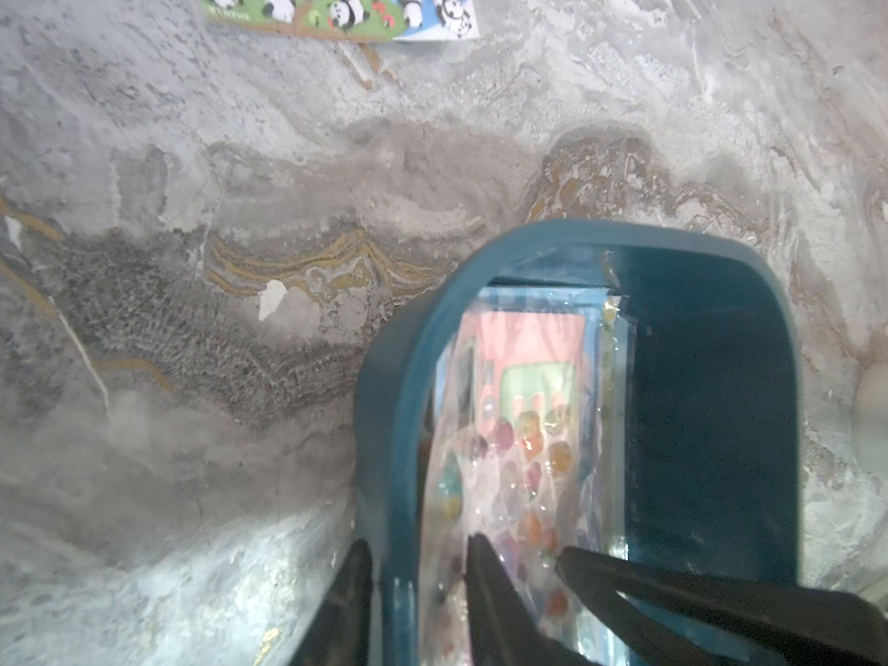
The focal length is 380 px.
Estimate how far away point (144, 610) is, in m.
0.108
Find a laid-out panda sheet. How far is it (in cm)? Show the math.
Location: (362, 14)
Edge pixels: (206, 14), (474, 14)
Apparent size = 474 - 206 = 268 px
Real size ~ 9.2 cm
Distance = focal length * real size / apparent size = 380 * 9.2 / 268 = 13.0 cm
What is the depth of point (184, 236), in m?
0.111
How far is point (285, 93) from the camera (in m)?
0.122
